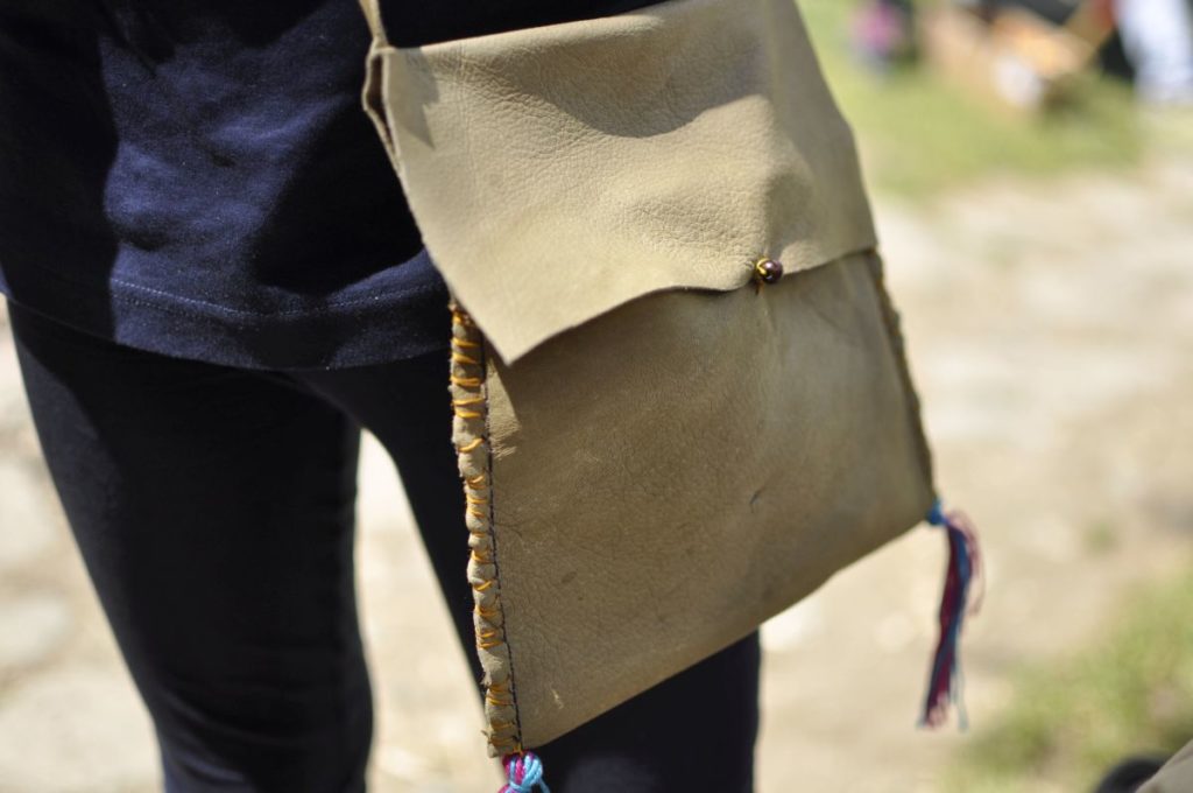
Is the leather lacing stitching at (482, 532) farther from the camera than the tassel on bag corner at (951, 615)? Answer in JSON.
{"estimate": false}
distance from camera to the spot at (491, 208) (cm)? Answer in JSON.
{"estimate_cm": 73.6}
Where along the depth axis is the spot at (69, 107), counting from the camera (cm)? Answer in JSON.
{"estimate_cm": 77.3}
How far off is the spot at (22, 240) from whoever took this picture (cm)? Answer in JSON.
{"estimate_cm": 78.9}
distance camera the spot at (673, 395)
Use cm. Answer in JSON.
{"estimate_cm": 77.8}
